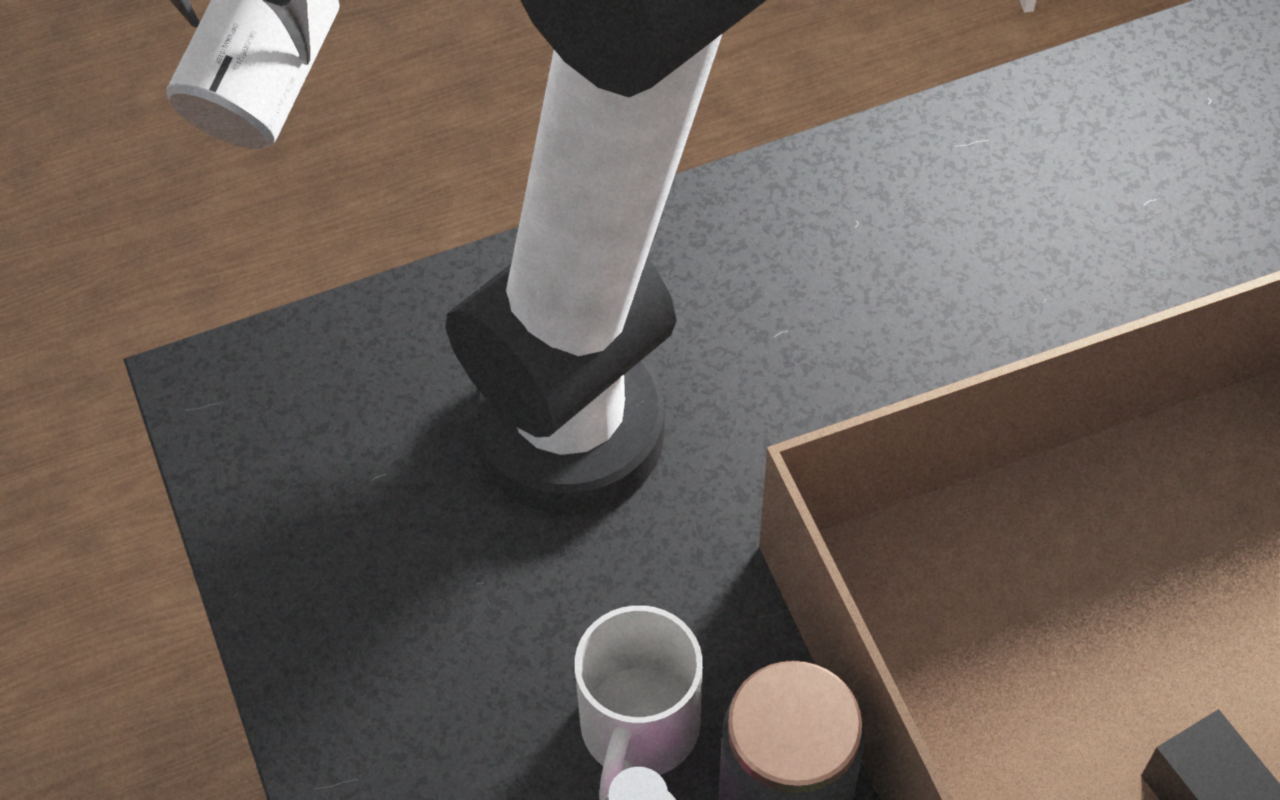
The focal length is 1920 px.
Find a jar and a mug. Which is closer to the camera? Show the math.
Jar: at (791, 737), depth ≈ 101.1 cm
Mug: at (638, 682), depth ≈ 114.7 cm
Depths: 101.1 < 114.7
Closer to the camera: jar
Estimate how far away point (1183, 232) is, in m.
1.328
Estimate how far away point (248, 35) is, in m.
1.200
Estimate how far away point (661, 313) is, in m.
1.127
